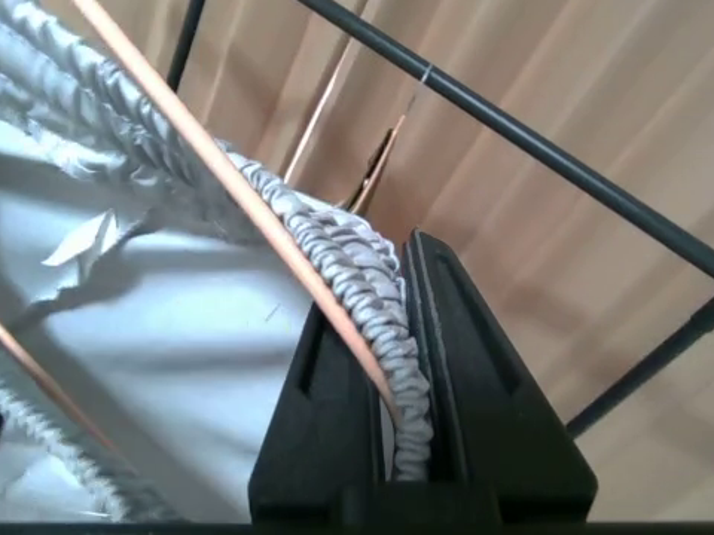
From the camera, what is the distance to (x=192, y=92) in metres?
0.847

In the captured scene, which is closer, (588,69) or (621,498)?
(588,69)

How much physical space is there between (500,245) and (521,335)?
0.578 feet

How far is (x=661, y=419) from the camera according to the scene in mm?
806

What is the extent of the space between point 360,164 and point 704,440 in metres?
0.728

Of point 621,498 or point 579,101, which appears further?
point 621,498

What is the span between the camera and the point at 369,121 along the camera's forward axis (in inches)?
29.21

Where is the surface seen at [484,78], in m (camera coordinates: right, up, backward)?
(0.173, 0.257, -0.656)

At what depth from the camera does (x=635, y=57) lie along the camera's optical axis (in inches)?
22.92

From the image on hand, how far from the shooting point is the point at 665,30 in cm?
56.0

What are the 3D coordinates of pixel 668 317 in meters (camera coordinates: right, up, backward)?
(0.467, -0.075, -0.720)

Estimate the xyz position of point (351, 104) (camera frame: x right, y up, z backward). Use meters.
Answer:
(-0.008, 0.248, -0.740)

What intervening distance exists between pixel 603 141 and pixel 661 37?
132 mm

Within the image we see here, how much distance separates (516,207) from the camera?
28.60 inches

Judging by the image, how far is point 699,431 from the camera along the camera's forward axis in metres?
0.791

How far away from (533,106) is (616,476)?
697 millimetres

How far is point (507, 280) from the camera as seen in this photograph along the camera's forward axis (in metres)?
0.792

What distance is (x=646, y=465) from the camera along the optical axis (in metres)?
0.859

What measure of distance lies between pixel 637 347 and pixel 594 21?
0.487m

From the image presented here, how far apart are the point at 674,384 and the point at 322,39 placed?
0.769m
